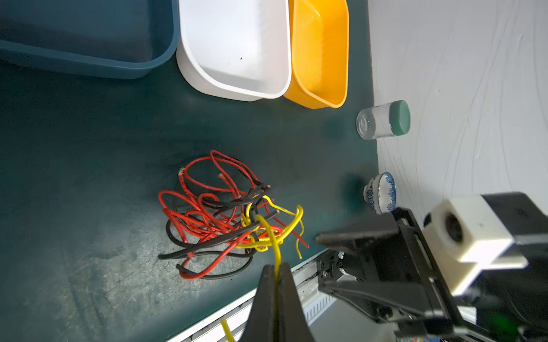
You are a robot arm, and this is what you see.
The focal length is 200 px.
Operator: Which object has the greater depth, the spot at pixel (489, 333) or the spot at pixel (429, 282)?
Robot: spot at pixel (489, 333)
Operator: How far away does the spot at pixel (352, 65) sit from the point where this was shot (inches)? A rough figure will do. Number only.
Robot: 22
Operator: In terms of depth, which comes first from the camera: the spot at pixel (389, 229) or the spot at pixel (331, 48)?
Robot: spot at pixel (389, 229)
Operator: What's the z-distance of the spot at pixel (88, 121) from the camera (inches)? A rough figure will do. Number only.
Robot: 8
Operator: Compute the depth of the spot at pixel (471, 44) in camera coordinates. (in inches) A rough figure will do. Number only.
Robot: 20
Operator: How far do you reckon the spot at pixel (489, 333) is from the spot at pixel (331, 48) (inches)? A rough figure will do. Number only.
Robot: 19
